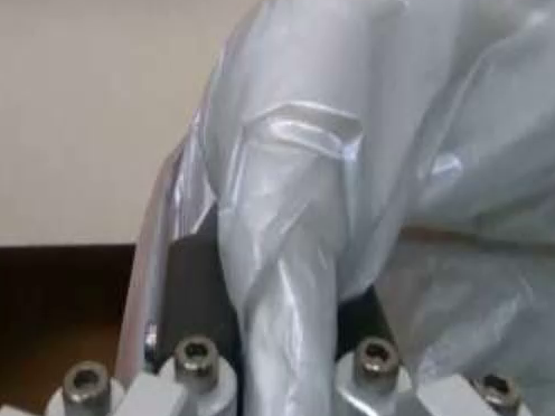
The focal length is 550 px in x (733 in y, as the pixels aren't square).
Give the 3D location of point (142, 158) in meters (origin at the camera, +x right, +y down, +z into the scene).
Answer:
(-0.070, -0.019, 0.273)

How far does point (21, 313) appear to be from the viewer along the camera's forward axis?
1.853 feet

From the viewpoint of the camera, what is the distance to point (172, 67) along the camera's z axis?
25.8cm

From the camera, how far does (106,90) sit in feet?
0.84

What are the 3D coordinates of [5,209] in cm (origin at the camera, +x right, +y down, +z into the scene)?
(-14.4, 0.1, 27.1)

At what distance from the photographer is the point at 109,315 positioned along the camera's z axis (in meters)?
0.58

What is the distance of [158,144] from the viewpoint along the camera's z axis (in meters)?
0.27

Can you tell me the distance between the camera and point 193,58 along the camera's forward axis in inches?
10.15

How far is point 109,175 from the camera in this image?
27.4cm

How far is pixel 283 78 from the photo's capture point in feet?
0.41

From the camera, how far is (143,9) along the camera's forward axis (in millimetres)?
245
